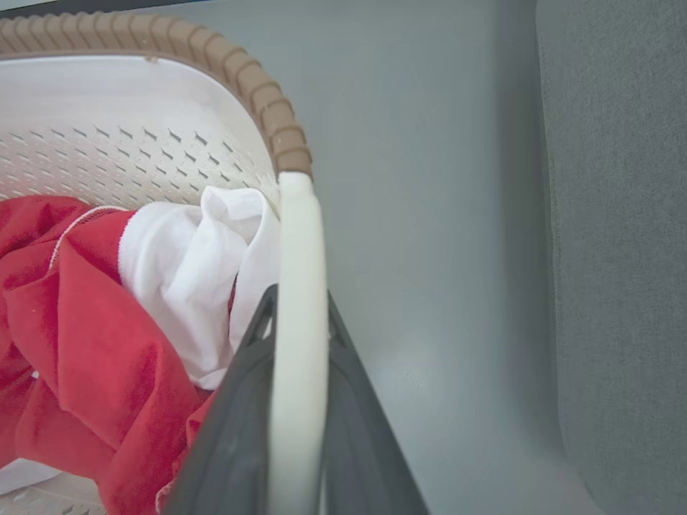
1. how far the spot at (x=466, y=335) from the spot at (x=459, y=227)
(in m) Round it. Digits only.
0.07
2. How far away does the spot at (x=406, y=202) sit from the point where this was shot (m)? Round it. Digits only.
0.23
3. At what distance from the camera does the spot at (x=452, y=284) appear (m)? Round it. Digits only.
0.22
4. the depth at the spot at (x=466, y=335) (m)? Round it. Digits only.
0.22
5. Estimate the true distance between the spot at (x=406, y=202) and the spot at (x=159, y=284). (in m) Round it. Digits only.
0.15
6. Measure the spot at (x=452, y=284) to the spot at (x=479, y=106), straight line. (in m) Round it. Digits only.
0.12
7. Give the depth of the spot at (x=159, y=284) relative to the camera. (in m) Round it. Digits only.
0.14
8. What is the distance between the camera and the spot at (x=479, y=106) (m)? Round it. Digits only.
0.24
